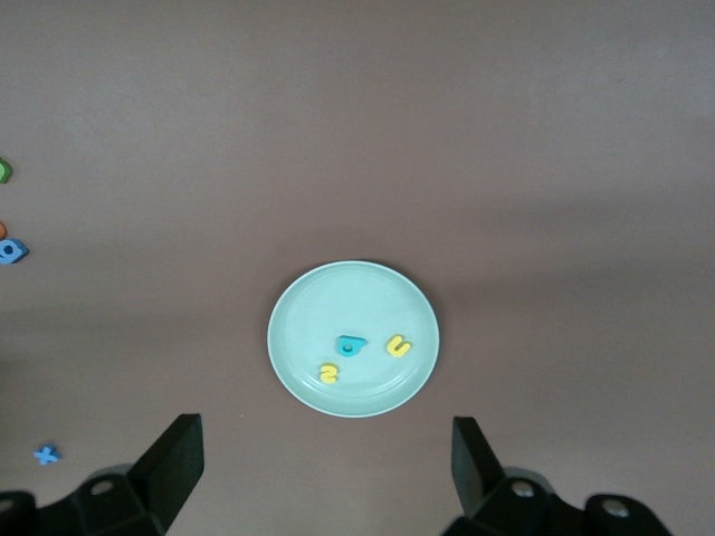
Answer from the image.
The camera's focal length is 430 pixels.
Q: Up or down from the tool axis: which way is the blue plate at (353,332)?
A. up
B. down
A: B
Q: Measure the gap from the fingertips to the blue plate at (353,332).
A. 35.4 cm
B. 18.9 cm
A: A
